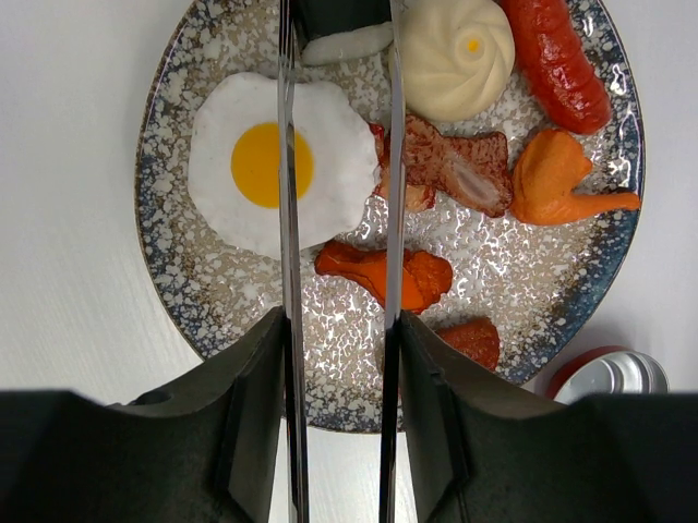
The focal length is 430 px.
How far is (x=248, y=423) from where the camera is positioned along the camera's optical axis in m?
0.078

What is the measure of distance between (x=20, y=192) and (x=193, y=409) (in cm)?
21.0

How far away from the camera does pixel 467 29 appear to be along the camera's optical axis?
7.14 inches

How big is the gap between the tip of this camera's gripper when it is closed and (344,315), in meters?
0.099

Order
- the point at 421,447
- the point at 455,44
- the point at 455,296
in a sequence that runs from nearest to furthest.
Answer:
the point at 421,447
the point at 455,44
the point at 455,296

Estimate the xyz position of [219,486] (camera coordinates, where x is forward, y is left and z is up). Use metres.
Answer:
(0.065, 0.020, -0.034)

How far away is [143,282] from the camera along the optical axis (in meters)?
0.230

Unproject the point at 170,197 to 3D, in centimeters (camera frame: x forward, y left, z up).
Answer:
(20.9, 8.9, 3.3)

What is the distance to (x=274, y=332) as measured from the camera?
0.117 meters

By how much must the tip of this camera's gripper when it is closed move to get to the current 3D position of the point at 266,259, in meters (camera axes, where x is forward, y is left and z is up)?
(0.082, 0.044, 0.022)

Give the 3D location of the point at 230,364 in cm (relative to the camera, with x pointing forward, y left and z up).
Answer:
(9.4, 2.7, -2.2)

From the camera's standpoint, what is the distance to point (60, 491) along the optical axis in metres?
0.033

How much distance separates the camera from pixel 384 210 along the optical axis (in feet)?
0.766

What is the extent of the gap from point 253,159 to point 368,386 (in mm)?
149

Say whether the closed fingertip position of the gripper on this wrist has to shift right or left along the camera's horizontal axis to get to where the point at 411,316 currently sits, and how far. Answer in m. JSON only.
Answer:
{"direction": "right", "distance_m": 0.021}

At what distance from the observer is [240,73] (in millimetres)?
195

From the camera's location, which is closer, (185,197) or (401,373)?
(401,373)

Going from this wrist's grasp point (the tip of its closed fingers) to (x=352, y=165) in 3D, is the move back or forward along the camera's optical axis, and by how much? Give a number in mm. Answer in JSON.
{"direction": "forward", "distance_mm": 51}

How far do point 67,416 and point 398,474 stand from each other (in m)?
0.297

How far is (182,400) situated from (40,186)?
0.646 feet

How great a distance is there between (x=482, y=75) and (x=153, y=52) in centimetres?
15.5

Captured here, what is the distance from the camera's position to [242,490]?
2.93 inches

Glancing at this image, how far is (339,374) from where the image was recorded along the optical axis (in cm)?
25.6

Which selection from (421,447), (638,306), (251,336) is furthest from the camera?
(638,306)

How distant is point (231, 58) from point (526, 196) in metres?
0.164

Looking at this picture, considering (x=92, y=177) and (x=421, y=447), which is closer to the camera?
(x=421, y=447)
